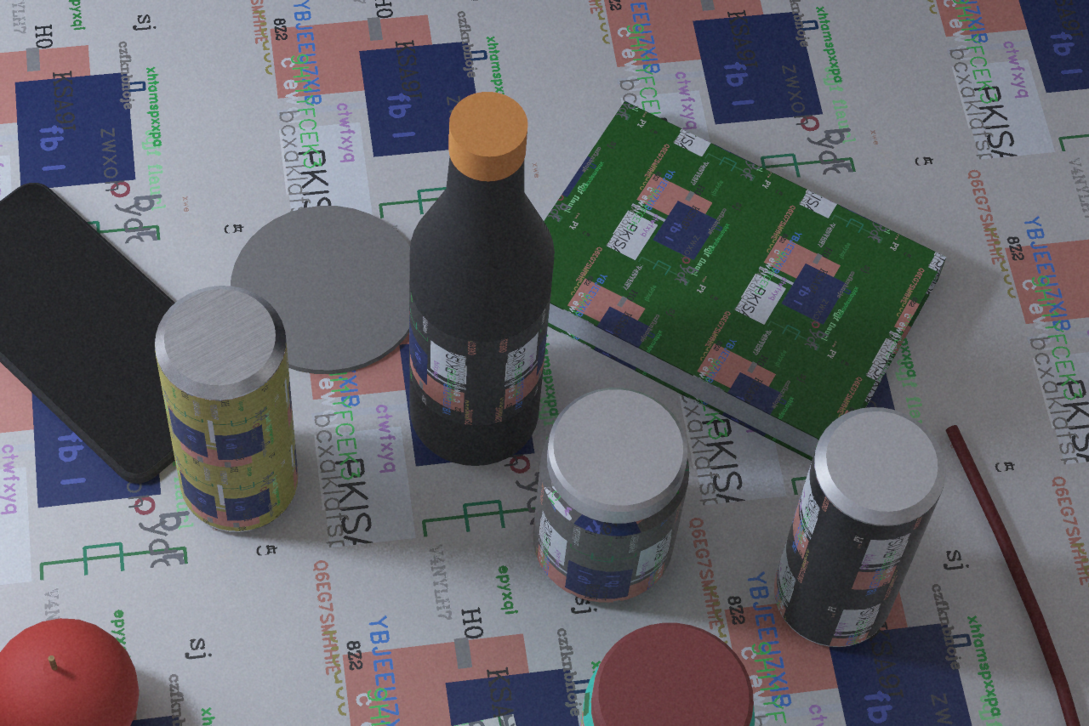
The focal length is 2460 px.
How long would a straight line from the book seen at 730,280 to the bottle seen at 480,293 be? Give it in millimeters.
Around 193 mm, point to point.

The book seen at 730,280 or the bottle seen at 480,293: which one is farther away from the camera?
The book is further.

How far is the jar seen at 610,495 from me, looking through this camera? Give it in millimeters.
The camera is 1013 mm from the jar seen at 610,495.

Not the pixel distance, the real one: how far is point 353,715 from the can seen at 229,406? Give it in millimeters.
Roughly 158 mm in a straight line.

I'd like the distance from the camera to the can seen at 229,406. Give it in millimeters.
Depth: 993 mm.

Give me the depth of point 251,394. Give it in millimeters.
About 992 mm from the camera.

I'd like the distance from the camera to point 277,553. Give it in millimeters.
It's 1097 mm away.

Estimate the distance between the camera and point 278,332. Give it in millimeters.
Roughly 1000 mm.

